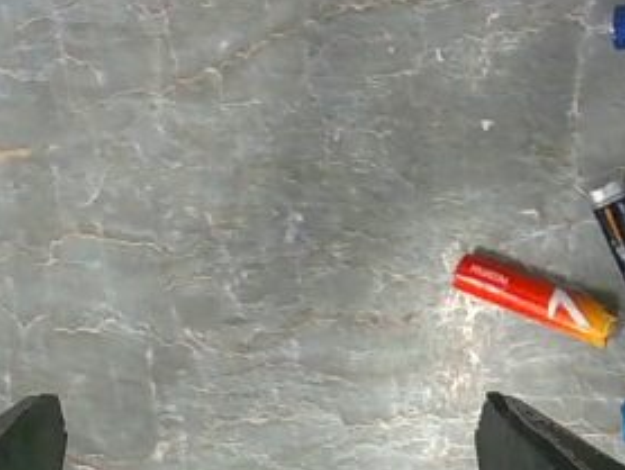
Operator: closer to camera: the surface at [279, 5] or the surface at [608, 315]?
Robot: surface at [608, 315]
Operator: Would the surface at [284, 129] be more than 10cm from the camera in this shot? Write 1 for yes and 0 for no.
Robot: 1
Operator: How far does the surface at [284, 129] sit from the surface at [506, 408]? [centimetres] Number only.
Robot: 14.9
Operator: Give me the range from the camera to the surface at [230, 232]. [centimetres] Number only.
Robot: 28.3
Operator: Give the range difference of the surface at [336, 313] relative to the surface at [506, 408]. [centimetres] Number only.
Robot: 13.2
